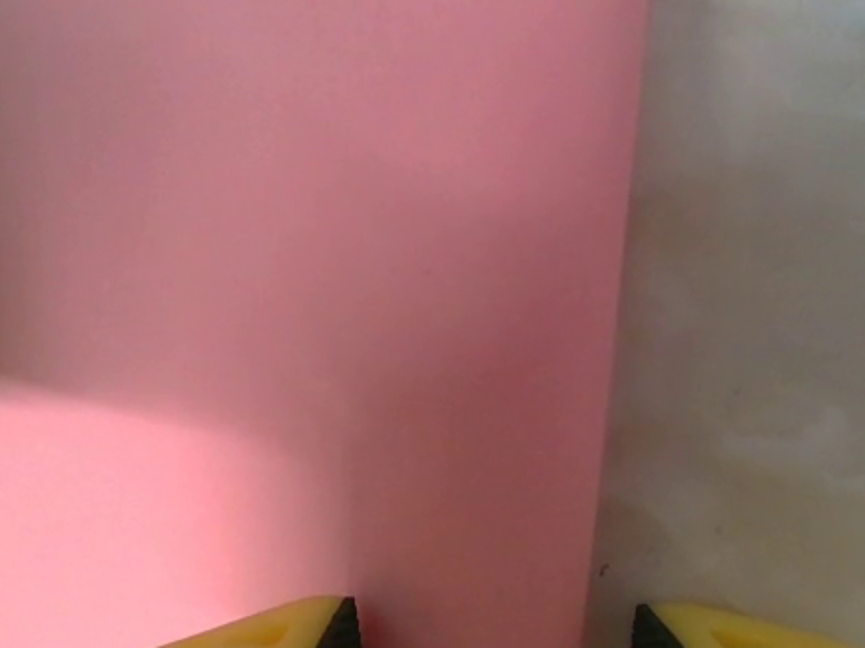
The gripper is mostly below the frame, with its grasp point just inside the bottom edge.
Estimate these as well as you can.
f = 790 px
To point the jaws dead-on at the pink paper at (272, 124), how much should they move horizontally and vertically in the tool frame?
2.6 centimetres to the left, 5.6 centimetres up

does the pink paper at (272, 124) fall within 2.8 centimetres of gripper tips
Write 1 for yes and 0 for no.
0

